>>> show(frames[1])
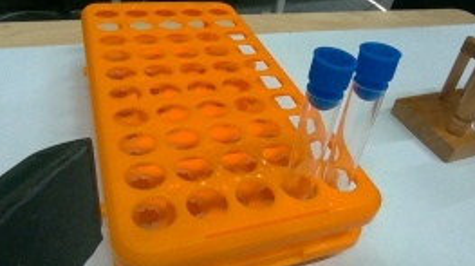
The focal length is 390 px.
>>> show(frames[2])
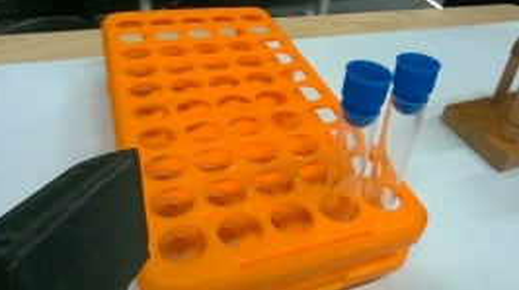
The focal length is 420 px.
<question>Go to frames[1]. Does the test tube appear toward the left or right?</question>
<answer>Right.</answer>
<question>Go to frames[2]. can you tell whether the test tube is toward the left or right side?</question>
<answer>Right.</answer>
